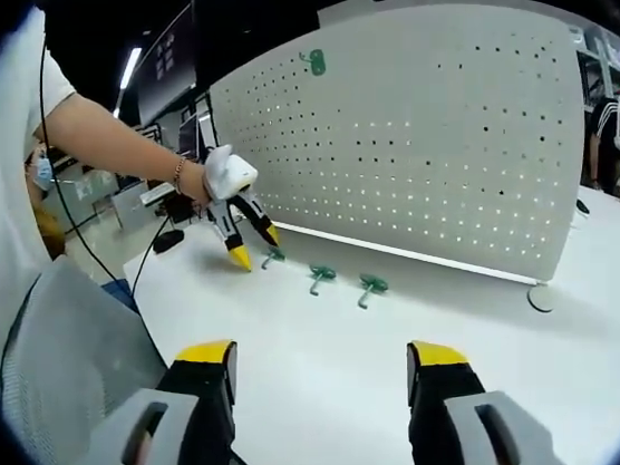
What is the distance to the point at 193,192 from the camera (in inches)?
14.67

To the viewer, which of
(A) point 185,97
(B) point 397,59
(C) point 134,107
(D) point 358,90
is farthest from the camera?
(C) point 134,107

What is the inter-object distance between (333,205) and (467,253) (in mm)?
238

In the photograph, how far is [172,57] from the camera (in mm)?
563

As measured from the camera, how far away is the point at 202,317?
1.000 feet

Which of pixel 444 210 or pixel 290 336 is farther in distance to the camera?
pixel 444 210

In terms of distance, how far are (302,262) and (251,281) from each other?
0.092m

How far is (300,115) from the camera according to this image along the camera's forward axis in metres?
0.365

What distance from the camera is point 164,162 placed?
0.333 meters

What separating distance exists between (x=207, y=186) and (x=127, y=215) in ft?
14.208

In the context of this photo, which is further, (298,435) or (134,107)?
(134,107)

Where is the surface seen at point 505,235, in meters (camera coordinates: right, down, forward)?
(0.262, 0.004, 0.237)

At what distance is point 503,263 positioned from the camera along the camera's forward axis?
25.1 cm

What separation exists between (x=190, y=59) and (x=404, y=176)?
737 millimetres

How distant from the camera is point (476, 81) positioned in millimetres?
180

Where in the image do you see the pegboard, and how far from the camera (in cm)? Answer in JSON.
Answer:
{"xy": [427, 149], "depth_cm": 26.6}

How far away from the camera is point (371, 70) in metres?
0.256

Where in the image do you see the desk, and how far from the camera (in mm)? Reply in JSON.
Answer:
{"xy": [394, 361], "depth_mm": 203}

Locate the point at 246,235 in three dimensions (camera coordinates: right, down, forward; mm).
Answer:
(-145, 8, 530)
